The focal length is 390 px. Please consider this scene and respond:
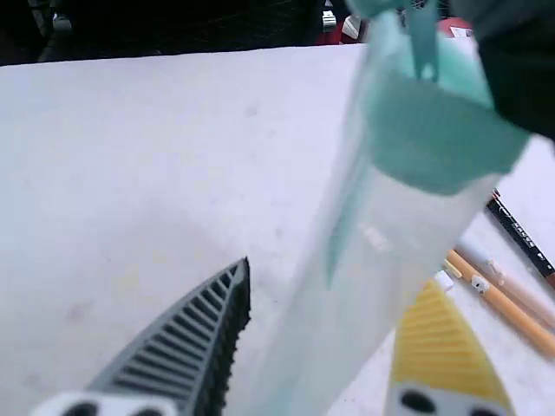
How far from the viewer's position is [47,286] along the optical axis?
0.25 m

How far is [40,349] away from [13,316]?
0.03 metres

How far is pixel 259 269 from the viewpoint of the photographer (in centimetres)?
27.4

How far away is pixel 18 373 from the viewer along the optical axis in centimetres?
21.9

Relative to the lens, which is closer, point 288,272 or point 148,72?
point 288,272

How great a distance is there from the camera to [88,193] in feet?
0.97

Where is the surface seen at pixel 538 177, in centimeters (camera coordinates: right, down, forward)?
(24.6, -2.4, 36.1)

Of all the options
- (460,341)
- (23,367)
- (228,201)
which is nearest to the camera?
(460,341)

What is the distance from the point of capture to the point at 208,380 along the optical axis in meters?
0.09

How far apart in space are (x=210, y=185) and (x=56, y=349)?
0.15 m

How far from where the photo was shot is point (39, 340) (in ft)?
0.76

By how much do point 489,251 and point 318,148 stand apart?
0.16 meters

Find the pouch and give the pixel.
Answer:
(381, 243)

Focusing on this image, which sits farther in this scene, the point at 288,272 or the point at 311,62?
the point at 311,62

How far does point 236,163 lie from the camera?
330 millimetres

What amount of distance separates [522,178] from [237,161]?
0.26 m

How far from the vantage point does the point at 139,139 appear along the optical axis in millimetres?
333

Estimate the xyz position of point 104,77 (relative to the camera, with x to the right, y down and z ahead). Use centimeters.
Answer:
(-15.2, -11.6, 36.7)
